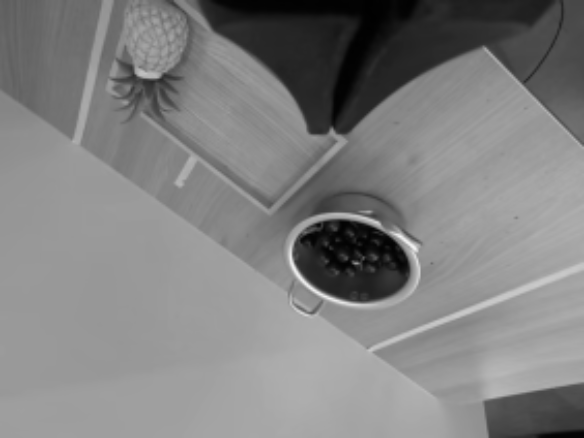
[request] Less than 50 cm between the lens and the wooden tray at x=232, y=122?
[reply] yes
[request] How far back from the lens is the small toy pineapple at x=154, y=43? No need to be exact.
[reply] about 34 cm
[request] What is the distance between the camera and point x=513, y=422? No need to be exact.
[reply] about 189 cm
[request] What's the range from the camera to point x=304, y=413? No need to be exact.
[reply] about 52 cm
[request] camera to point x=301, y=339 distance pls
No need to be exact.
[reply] about 59 cm
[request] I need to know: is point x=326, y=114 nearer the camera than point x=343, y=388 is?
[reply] yes
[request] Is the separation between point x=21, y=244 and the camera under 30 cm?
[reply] no
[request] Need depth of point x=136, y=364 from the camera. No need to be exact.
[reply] about 43 cm
